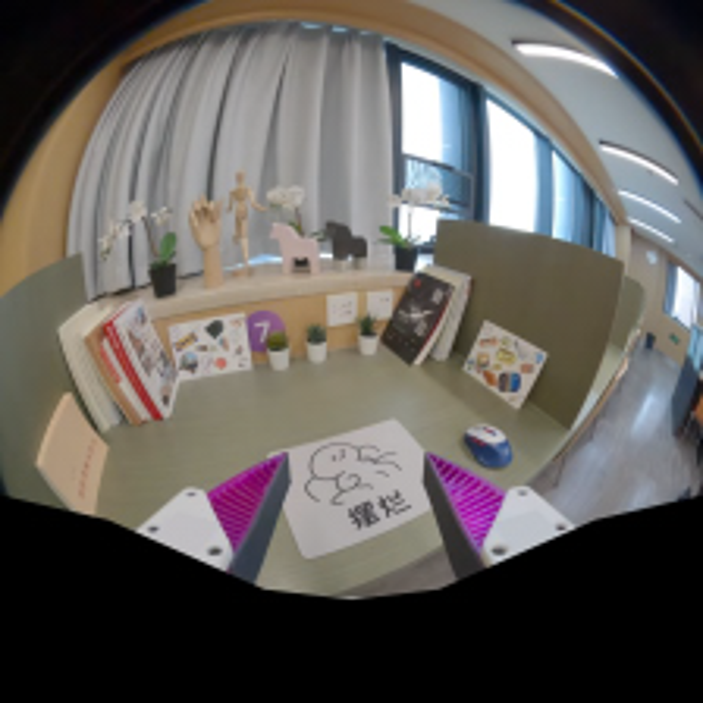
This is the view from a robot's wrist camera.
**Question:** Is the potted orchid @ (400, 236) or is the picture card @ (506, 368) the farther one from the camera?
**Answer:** I think the potted orchid.

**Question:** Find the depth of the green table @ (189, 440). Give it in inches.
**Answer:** Roughly 17.6 in.

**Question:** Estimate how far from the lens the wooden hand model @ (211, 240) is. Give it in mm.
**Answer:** Depth: 595 mm.

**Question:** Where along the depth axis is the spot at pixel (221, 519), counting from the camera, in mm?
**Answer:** Close to 81 mm.

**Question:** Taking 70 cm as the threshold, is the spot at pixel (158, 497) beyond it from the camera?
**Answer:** no

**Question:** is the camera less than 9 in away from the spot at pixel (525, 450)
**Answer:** no

